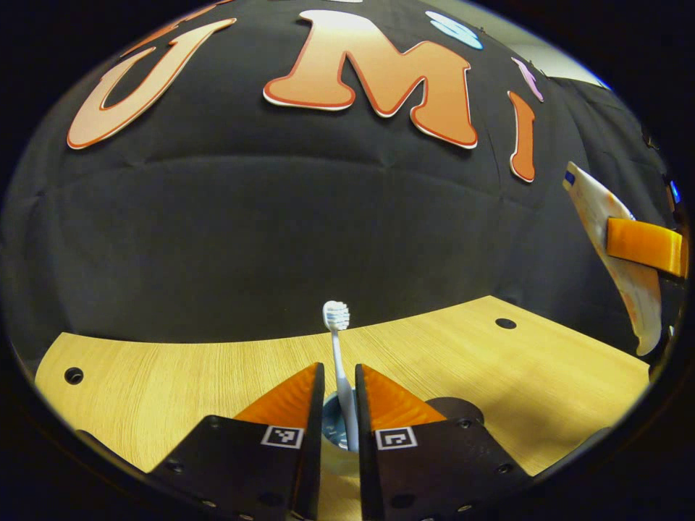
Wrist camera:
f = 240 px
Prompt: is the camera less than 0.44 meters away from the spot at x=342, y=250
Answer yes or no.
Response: Yes.

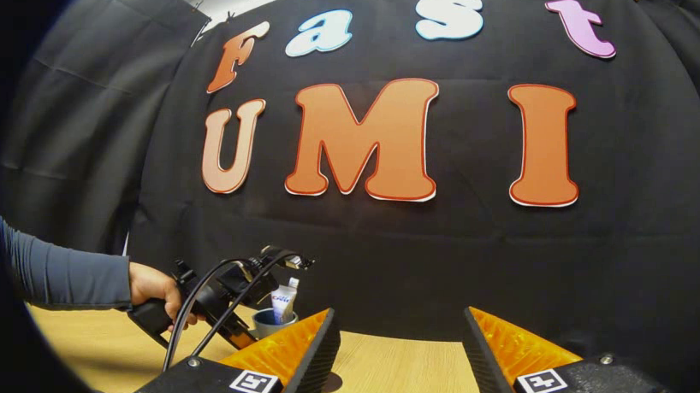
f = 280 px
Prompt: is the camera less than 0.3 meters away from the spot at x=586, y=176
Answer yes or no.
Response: No.

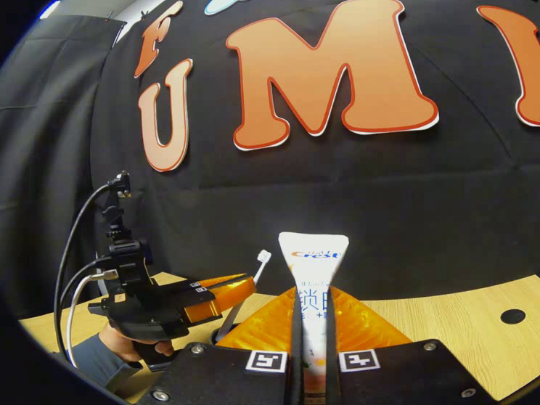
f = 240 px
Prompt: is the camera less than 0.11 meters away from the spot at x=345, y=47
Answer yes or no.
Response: No.

